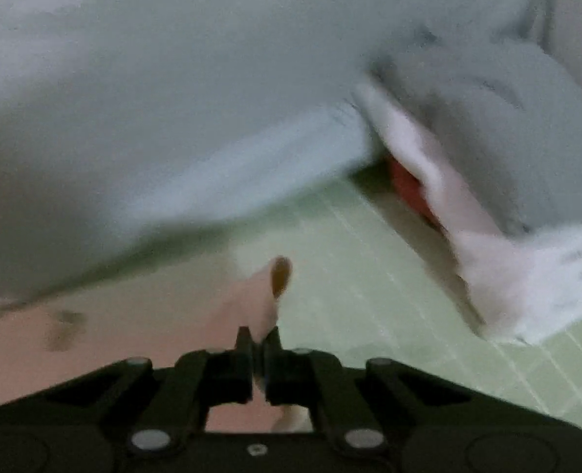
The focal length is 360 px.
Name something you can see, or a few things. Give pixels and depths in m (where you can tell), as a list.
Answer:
- pink garment (247, 301)
- blue-grey garment (155, 77): 0.253 m
- green mat (374, 296): 0.297 m

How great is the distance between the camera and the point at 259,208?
404 millimetres

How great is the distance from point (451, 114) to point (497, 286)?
0.138 metres

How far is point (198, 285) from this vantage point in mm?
318

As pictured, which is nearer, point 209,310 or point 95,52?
point 95,52

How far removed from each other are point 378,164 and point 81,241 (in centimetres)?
37.0

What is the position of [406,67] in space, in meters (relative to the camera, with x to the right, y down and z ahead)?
(0.113, -0.161, 0.310)

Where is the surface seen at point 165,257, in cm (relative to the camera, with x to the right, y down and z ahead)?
(-12.5, 2.0, 34.9)

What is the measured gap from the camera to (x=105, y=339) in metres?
0.270

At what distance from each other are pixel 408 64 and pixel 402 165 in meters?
0.100

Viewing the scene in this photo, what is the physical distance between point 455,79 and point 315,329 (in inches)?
9.59

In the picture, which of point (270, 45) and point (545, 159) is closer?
point (545, 159)

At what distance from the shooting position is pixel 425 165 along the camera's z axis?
29.6 centimetres

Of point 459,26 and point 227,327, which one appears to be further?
point 459,26

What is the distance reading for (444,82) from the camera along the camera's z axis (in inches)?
10.96

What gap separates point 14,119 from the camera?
209 millimetres

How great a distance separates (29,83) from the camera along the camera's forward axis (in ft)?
0.645

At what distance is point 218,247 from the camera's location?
0.357m
